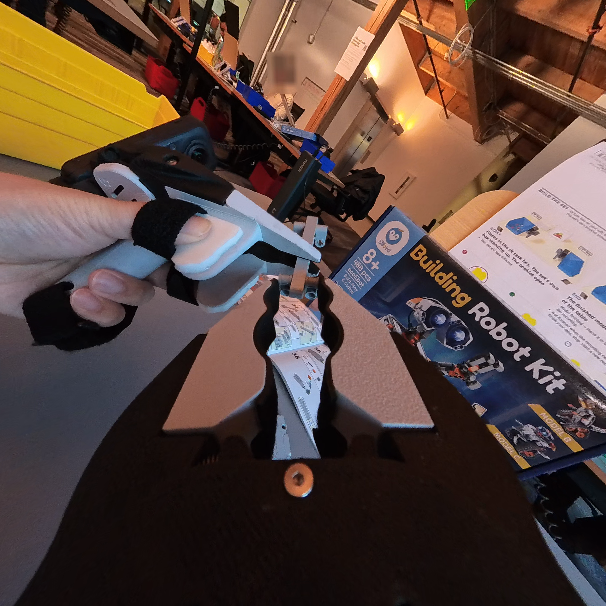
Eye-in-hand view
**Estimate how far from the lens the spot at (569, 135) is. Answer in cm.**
320.7 cm or so.

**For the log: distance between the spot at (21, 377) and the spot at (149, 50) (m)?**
Close to 6.929 m.

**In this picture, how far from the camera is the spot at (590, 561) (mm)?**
Its depth is about 1503 mm.

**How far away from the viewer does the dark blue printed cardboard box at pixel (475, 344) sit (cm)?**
I'd estimate 28.1 cm.

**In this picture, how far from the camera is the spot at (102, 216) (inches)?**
4.8 in, roughly.

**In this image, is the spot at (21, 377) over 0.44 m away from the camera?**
no

